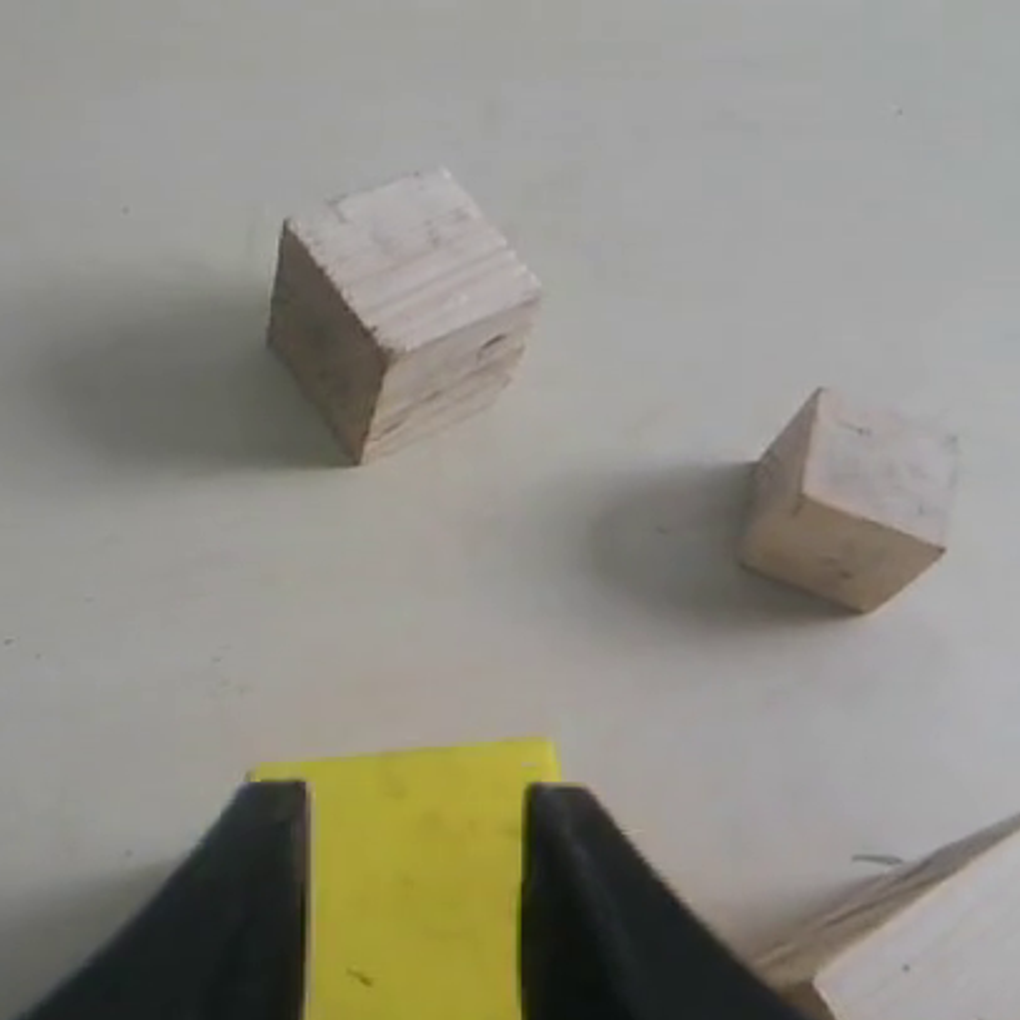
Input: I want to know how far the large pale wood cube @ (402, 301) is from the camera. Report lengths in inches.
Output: 11.9
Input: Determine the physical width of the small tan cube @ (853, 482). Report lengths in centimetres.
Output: 5.7
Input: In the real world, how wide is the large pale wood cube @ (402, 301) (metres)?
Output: 0.069
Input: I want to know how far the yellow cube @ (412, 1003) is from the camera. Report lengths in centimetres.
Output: 21.2
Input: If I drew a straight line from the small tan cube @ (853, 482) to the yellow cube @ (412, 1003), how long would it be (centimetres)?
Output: 17.7
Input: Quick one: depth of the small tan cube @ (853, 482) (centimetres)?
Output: 31.3
